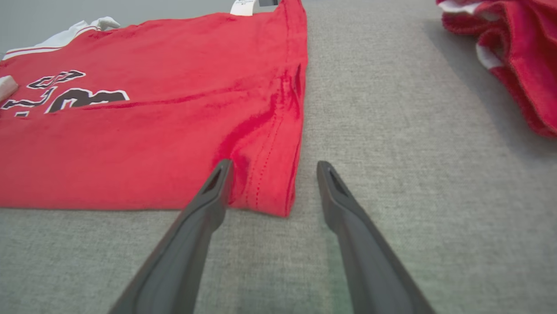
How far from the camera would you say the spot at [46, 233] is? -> 0.112 m
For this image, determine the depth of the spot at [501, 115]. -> 0.121 m
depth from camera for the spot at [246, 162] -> 0.117 m
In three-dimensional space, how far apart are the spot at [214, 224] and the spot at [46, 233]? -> 0.112 m
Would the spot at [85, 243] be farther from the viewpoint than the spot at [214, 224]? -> yes
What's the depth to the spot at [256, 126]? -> 0.133 m
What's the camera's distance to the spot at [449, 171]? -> 0.106 m
